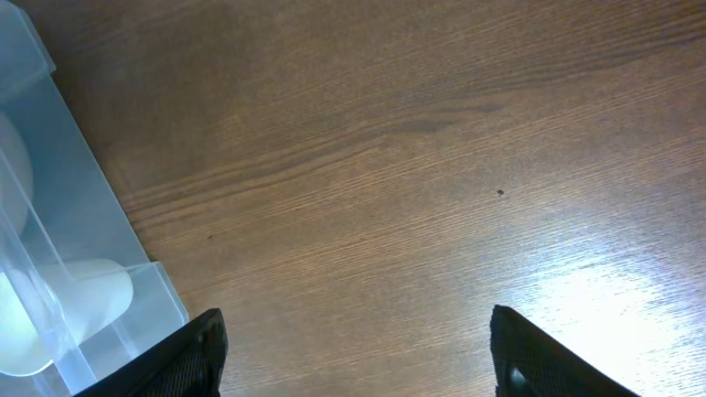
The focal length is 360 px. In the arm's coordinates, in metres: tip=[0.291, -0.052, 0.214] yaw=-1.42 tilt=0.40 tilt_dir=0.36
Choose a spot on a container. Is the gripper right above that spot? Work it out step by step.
Container: at (72, 253)
Spot straight below the gripper: (372, 226)
Offset right in the image: about -0.291 m
Offset up in the image: about -0.033 m
Image right, in the arm's axes = (cos(yaw), sin(yaw)) = (cos(-1.42), sin(-1.42)) = (0.150, -0.989)
Image up, in the arm's axes = (-sin(yaw), cos(yaw)) = (0.989, 0.150)
Move = offset right * image right + offset up * image up = -0.291 * (0.150, -0.989) + (-0.033) * (0.989, 0.150) = (-0.076, 0.283) m
New position = tip + move = (0.291, -0.052) + (-0.076, 0.283) = (0.215, 0.231) m
Length of the move = sqrt((-0.076)^2 + 0.283^2) = 0.293 m
Lined up (within 0.02 m)? 0.293 >= 0.02, so no
